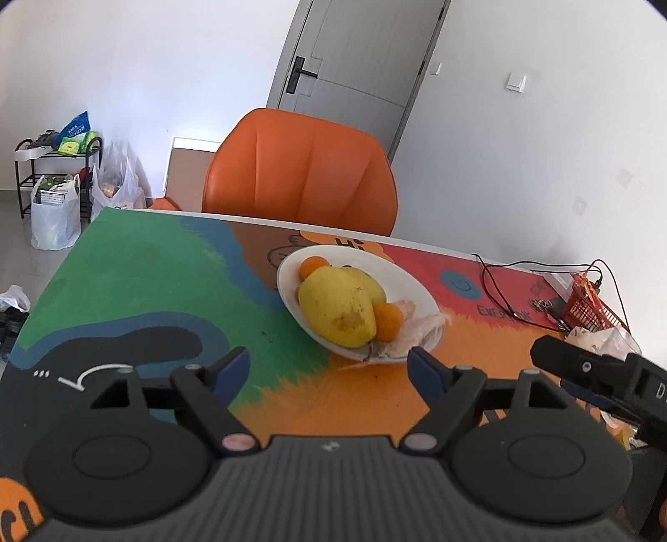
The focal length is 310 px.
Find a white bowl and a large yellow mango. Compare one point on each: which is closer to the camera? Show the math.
White bowl: at (399, 284), depth ≈ 41.6 cm
Large yellow mango: at (337, 307), depth ≈ 26.1 cm
Depths: 26.1 < 41.6
Closer to the camera: large yellow mango
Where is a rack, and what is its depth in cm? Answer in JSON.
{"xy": [96, 147], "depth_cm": 129.8}
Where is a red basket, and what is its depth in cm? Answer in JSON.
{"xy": [582, 313], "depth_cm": 53.6}
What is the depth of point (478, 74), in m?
1.168
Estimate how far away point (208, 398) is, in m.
0.076
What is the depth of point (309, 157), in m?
0.741
